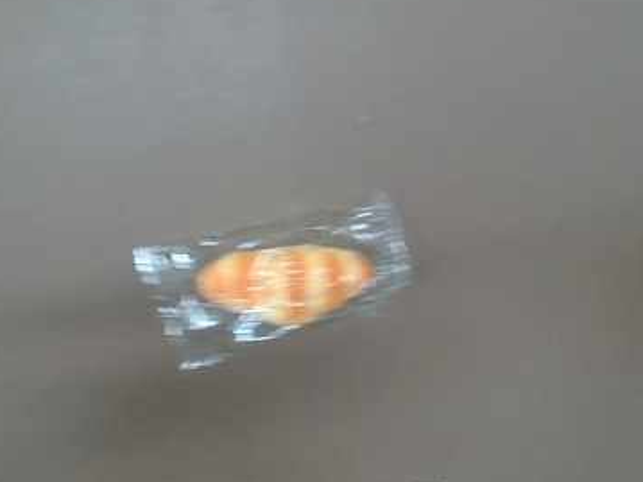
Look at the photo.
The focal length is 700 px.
Q1. What is the distance between the camera and point [502, 461]?
A1. 627 mm

Q2. Given point [620, 275] and point [249, 2], return the one closer to the camera.
A2. point [249, 2]

Q3. please estimate depth for point [230, 233]
A3. 546 mm

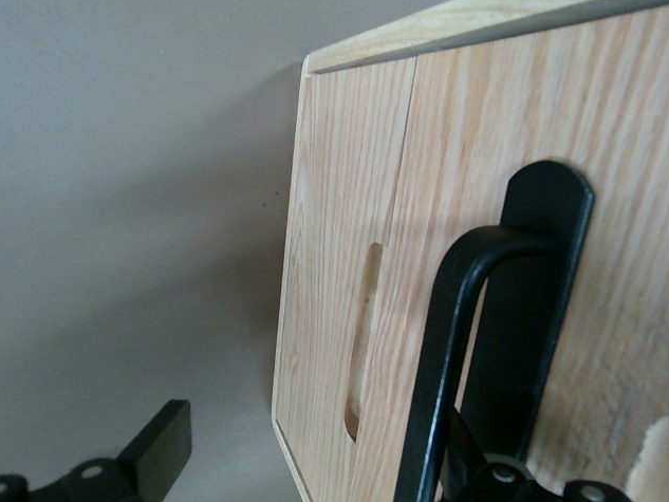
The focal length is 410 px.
Q4. What is the distance between the camera and point [18, 345]?
A4. 293 mm

Q5. Given the bar at [445, 346] and point [95, 483], return the one closer to the camera.
A5. point [95, 483]

Q6. please estimate depth for point [417, 35]
A6. 171 mm

